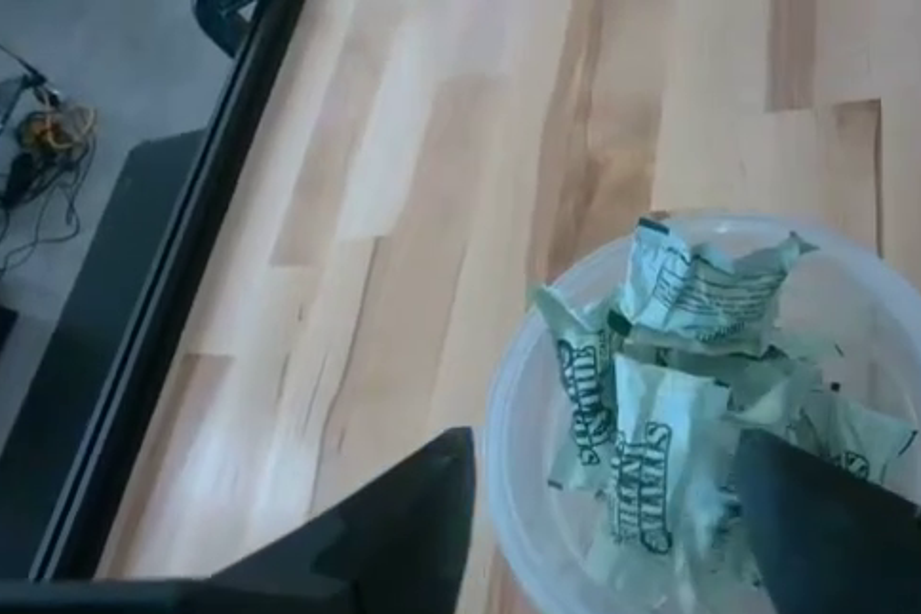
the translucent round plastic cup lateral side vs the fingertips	right
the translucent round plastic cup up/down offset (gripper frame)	1.8cm up
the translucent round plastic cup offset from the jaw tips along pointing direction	3.5cm
